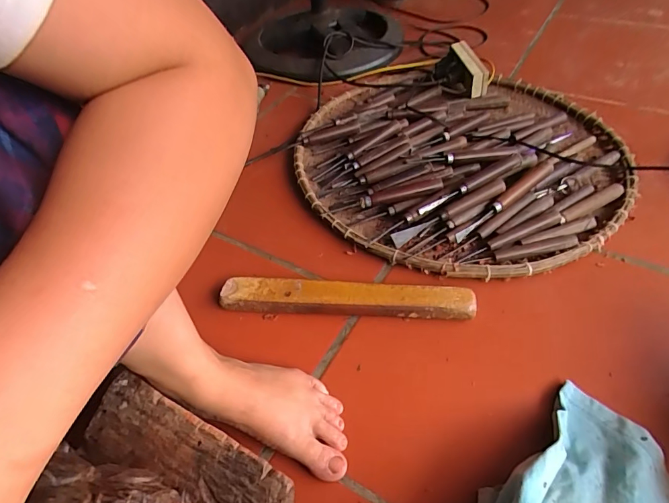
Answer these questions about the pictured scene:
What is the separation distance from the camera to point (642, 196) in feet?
1.968

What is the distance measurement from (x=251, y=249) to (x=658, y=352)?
1.692ft

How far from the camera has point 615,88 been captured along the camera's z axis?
834mm

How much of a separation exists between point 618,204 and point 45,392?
2.207 feet

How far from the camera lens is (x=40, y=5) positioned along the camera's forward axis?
0.143 m

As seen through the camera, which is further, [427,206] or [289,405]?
[427,206]

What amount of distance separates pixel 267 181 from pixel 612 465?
59.3cm

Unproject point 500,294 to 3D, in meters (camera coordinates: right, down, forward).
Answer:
(0.206, 0.053, 0.513)

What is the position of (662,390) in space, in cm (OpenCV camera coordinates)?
(34.3, 14.5, 43.2)

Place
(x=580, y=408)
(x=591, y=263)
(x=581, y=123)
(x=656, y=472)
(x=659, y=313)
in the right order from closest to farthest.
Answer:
(x=656, y=472), (x=580, y=408), (x=659, y=313), (x=591, y=263), (x=581, y=123)

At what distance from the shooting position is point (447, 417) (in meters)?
0.422

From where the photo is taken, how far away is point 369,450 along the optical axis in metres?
0.405

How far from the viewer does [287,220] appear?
63.7 centimetres

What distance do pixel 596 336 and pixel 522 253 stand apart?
0.128 meters

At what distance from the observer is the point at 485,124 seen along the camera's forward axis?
2.383ft

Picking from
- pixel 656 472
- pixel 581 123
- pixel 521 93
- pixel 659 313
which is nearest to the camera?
pixel 656 472

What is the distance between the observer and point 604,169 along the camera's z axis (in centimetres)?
63.5

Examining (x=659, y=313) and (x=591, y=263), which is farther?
(x=591, y=263)

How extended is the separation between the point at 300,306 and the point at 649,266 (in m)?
0.448

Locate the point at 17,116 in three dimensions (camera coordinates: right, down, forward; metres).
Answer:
(-0.136, -0.058, 0.177)

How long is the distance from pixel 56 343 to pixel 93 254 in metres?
0.035

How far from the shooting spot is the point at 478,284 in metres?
0.522

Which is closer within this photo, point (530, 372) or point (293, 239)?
point (530, 372)
